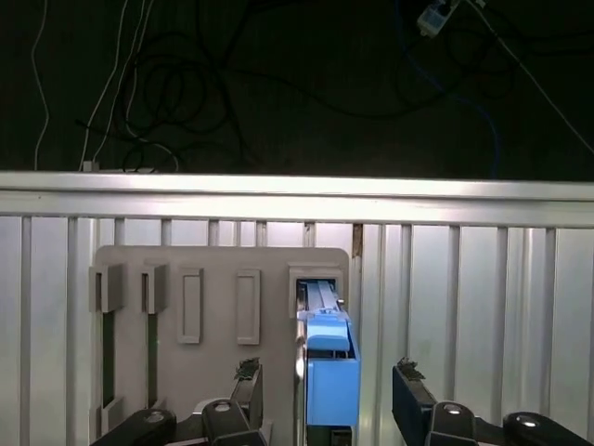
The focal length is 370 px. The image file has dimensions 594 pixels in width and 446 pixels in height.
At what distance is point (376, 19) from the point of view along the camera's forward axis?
3.679ft

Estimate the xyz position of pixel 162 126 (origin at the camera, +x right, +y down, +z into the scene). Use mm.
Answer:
(-421, -316, 1149)

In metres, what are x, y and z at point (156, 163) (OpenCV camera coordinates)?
(-0.442, -0.199, 1.151)

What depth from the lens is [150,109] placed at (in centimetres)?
115.0

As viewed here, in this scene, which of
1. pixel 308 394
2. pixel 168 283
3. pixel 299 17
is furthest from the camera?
pixel 299 17

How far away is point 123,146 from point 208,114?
28.7 centimetres

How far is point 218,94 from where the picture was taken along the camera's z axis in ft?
3.74

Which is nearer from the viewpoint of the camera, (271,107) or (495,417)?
(495,417)

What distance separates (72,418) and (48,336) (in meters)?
0.07

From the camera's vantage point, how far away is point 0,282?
0.31 m

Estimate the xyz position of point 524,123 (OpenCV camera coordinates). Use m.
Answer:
(0.708, -0.324, 1.129)

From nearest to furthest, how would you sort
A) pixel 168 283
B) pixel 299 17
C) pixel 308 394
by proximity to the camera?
1. pixel 308 394
2. pixel 168 283
3. pixel 299 17

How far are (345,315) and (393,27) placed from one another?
1185 mm

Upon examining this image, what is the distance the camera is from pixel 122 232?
30.8 centimetres

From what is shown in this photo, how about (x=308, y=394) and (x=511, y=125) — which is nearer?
(x=308, y=394)

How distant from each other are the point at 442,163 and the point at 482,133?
0.511 feet

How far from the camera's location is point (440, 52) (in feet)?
3.68

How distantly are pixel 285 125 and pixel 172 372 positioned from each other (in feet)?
3.10

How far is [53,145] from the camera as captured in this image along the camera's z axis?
45.76 inches

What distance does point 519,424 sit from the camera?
95 millimetres

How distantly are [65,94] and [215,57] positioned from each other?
0.50 m

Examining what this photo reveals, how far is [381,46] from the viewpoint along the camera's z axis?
112.4 cm

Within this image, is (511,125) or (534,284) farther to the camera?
(511,125)
